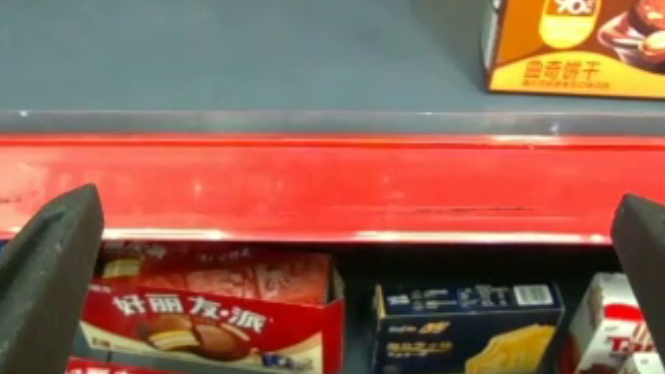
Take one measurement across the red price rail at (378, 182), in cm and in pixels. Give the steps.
Actual size ~ 4.2 cm
Endpoints: (378, 136), (378, 242)
Size in pixels = 242 - 136 = 106 px
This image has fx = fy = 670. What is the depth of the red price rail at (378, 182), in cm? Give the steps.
Distance = focal length * actual size / size in pixels = 670 * 4.2 / 106 = 26.5 cm
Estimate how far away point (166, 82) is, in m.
0.264
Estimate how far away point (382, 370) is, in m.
0.632
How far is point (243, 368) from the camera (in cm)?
64.3
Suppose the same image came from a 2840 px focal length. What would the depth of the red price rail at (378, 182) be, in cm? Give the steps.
Distance = focal length * actual size / size in pixels = 2840 * 4.2 / 106 = 112.5 cm
